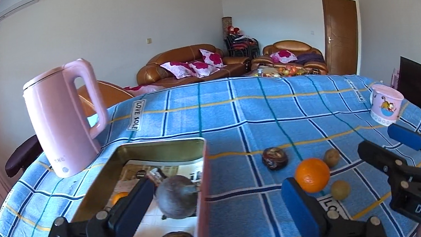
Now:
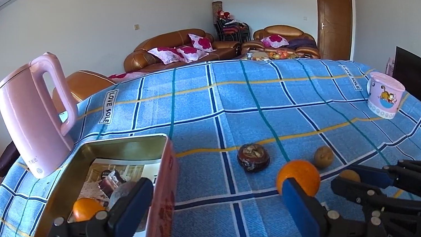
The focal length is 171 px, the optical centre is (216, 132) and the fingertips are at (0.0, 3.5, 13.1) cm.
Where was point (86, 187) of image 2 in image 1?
[121, 185]
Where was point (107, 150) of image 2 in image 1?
[142, 152]
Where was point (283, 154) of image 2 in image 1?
[298, 156]
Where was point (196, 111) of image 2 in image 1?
[221, 121]
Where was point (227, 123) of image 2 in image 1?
[250, 132]
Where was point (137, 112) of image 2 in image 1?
[166, 121]
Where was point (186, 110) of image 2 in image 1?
[212, 120]
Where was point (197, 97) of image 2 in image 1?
[221, 110]
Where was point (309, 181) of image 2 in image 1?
[322, 174]
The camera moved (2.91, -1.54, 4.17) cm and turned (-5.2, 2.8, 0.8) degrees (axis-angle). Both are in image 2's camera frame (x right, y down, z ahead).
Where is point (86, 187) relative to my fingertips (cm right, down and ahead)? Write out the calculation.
Same point in image 1: (121, 185)
Lens distortion: too large to triangulate
Depth by eye ≈ 18.5 cm
Right of the camera ≈ -18.8 cm
Down from the camera ≈ 8.0 cm
From the fingertips = (right, down, depth) - fingertips = (-18.8, 8.0, 18.5) - (0.0, 3.5, 13.1) = (-18.8, 4.5, 5.4) cm
Would the fingertips close on that exact spot? no
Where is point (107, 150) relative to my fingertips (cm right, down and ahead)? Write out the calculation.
Same point in image 1: (142, 152)
Lens distortion: too large to triangulate
Depth by eye ≈ 21.1 cm
Right of the camera ≈ -15.8 cm
Down from the camera ≈ 2.6 cm
From the fingertips = (right, down, depth) - fingertips = (-15.8, 2.6, 21.1) - (0.0, 3.5, 13.1) = (-15.8, -0.9, 8.0) cm
Would the fingertips close on that exact spot? no
